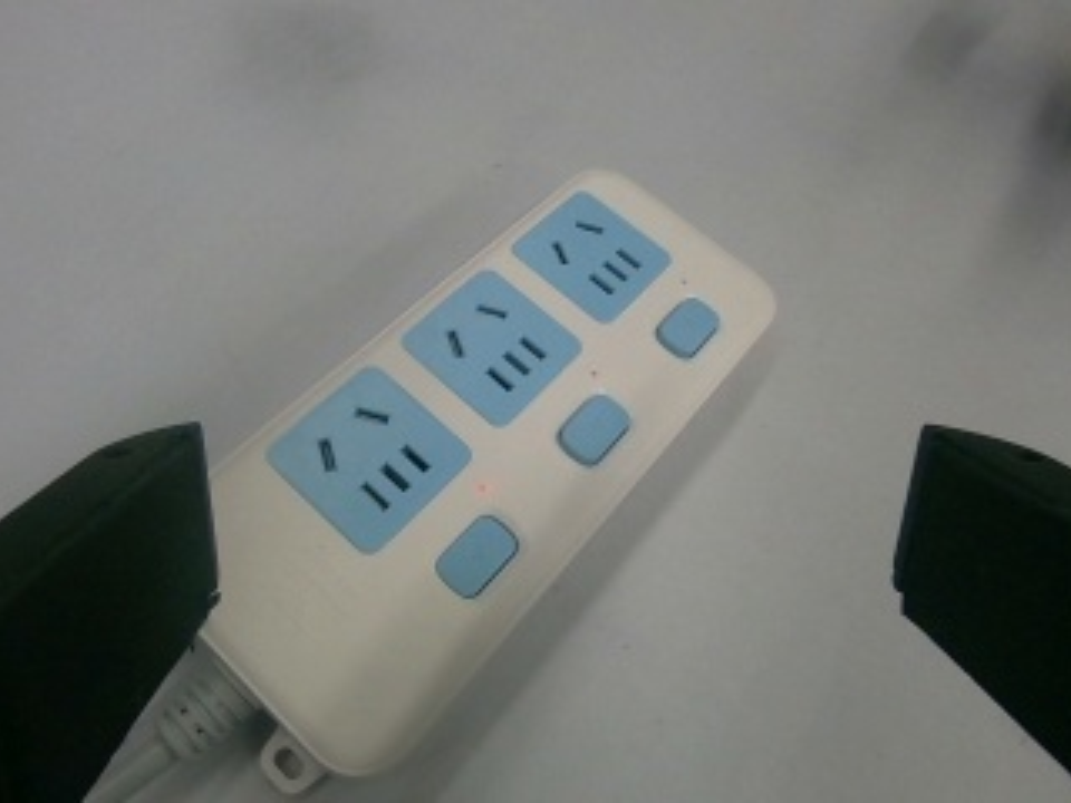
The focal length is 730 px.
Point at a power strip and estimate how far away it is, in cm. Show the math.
Position in the image: (416, 493)
Edge pixels: (332, 374), (562, 569)
Span in pixels = sqrt((562 - 332)**2 + (569 - 374)**2) = 302 px
Actual span ~ 7.0 cm
Distance = focal length * actual span / span in pixels = 730 * 7.0 / 302 = 16.9 cm
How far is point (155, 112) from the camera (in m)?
0.24
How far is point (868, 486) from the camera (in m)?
0.21
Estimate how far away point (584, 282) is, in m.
0.20
